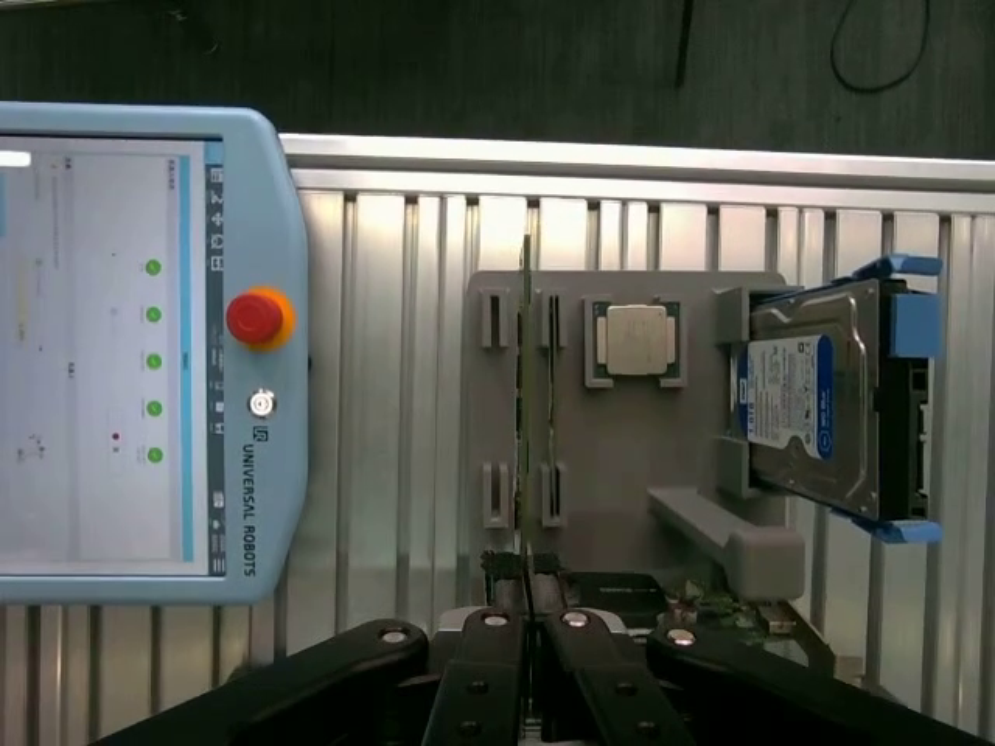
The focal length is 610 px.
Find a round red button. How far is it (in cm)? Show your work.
Pixel: (254, 317)
Opposite edges: (226, 318), (282, 318)
Apparent span = 282 - 226 = 56 px
Physical span ~ 3.0 cm
Depth = focal length * physical span / apparent span = 610 * 3.0 / 56 = 32.7 cm
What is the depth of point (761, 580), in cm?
26.0
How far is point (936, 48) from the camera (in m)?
1.30
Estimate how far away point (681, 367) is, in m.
0.39
